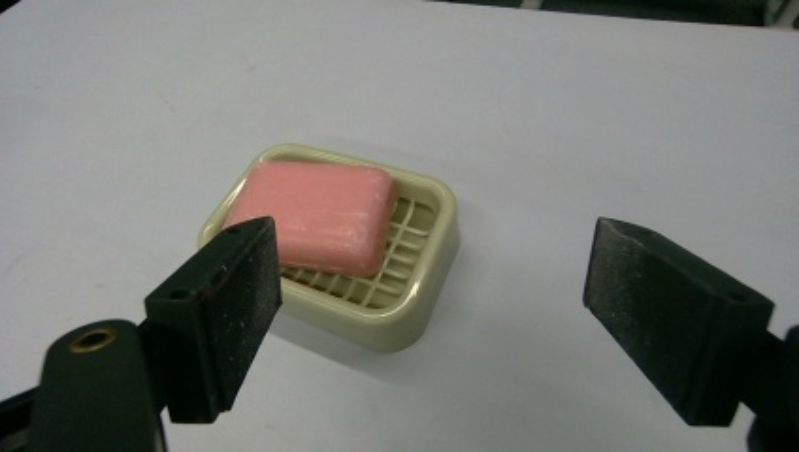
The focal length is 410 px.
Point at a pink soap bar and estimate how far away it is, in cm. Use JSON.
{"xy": [328, 202], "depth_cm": 19.5}
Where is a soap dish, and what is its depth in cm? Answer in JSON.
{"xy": [374, 309], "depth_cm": 17.7}
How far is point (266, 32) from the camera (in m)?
0.370
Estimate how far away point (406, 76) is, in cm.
31.0
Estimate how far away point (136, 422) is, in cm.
4.8
